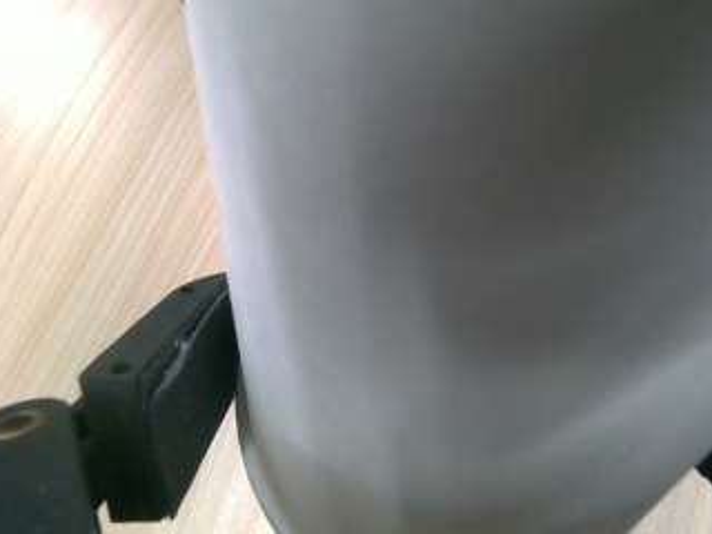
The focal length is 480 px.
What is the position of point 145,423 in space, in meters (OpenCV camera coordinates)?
(-0.028, 0.021, 0.066)

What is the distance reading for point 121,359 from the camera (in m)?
0.070

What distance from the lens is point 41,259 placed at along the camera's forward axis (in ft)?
0.812

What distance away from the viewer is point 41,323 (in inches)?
9.47

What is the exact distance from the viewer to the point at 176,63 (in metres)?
0.264

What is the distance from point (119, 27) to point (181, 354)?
0.267 metres

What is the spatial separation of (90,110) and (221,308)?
0.755ft

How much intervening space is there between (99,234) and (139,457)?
0.210 meters

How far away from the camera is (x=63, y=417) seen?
0.212 ft

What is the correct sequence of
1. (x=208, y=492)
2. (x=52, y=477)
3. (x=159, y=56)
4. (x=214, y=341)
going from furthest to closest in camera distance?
(x=159, y=56)
(x=208, y=492)
(x=214, y=341)
(x=52, y=477)

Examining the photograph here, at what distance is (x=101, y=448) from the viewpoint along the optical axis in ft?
0.220

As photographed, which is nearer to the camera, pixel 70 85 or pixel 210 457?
pixel 210 457

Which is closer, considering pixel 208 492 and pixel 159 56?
pixel 208 492

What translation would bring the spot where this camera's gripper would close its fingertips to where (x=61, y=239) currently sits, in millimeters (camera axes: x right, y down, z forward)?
(-163, -21, 136)

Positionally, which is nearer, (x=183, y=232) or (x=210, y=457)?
(x=210, y=457)

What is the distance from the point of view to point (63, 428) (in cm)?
6.3

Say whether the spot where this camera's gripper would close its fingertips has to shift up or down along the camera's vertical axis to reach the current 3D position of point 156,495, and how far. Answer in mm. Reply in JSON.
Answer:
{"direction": "down", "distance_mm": 25}

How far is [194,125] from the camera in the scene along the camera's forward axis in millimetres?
255

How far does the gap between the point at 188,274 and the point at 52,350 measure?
7.3cm

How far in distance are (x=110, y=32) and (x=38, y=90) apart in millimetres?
49

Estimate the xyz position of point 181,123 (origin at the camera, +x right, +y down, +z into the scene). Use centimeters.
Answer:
(-9.0, -7.5, 25.6)

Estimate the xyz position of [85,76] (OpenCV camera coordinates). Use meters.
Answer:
(-0.146, -0.103, 0.268)

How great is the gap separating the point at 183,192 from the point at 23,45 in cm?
13.2

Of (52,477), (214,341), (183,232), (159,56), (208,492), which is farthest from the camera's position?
(159,56)

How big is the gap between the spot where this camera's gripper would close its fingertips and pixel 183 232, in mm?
167

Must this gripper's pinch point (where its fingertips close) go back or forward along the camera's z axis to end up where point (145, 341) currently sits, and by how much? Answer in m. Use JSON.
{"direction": "back", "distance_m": 0.038}

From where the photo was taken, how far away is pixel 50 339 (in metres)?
0.239
